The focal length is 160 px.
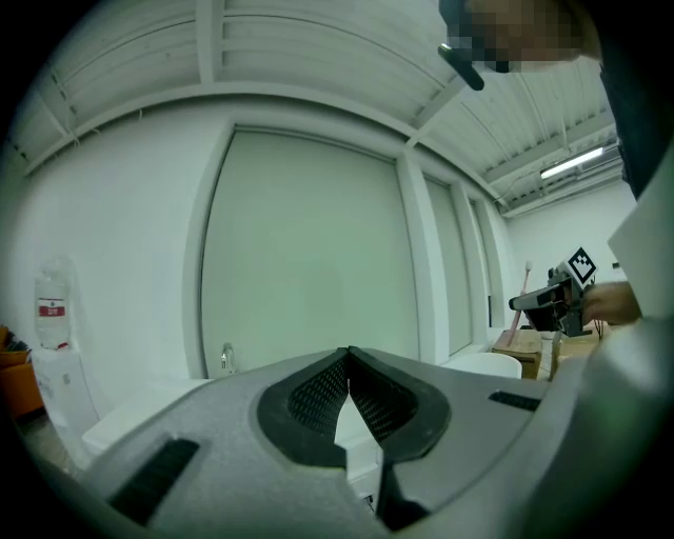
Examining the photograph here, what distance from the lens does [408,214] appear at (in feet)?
4.42

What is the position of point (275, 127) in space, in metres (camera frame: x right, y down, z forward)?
(-0.523, -1.157, 0.990)

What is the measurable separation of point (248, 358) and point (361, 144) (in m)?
1.88

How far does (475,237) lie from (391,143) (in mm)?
1469

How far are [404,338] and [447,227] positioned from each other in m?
1.36

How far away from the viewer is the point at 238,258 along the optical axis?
0.81 m

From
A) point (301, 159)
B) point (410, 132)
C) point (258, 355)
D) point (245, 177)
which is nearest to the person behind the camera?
point (258, 355)

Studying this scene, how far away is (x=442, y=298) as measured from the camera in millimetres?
1175

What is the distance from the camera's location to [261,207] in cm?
90.7

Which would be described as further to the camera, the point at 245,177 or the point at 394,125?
the point at 394,125

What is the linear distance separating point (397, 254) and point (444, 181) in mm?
1528

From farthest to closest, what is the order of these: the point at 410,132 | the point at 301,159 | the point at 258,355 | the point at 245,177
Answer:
the point at 410,132 > the point at 301,159 > the point at 245,177 > the point at 258,355

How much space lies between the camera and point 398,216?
1.34 metres

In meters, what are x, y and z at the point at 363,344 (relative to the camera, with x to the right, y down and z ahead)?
(0.164, 0.511, 1.006)

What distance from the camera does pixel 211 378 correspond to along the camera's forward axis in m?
0.63

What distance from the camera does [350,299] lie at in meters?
1.03

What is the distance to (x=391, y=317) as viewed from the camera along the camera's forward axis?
3.705ft

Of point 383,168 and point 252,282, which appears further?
point 383,168

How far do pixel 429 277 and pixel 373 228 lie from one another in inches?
23.32

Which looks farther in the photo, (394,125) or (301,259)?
(394,125)

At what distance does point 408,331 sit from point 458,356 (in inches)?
28.74

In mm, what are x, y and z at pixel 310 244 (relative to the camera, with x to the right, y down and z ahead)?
(-185, -155, 986)

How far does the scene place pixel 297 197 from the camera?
1.01m
